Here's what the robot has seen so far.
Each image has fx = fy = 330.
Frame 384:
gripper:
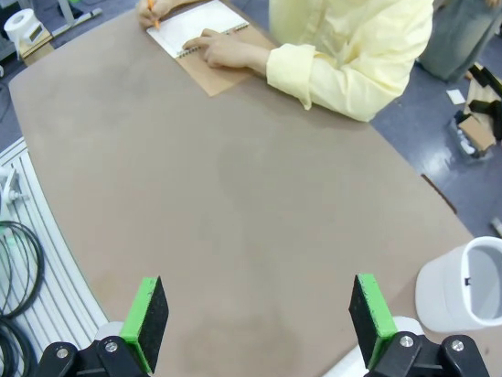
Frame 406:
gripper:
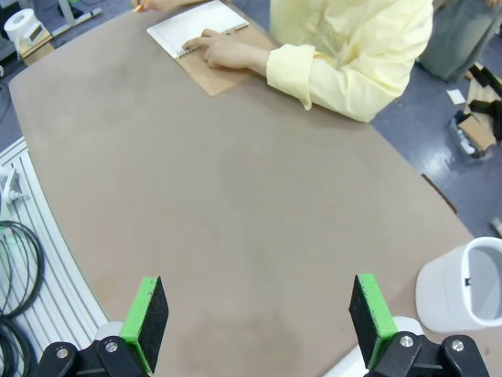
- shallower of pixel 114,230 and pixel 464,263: Pixel 464,263.
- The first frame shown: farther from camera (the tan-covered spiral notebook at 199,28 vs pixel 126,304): The tan-covered spiral notebook at 199,28.
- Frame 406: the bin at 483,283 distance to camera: 45 cm.
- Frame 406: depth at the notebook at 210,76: 66 cm.
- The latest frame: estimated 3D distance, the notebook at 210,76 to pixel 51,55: 43 cm.
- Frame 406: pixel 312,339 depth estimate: 46 cm.
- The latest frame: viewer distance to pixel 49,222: 65 cm.
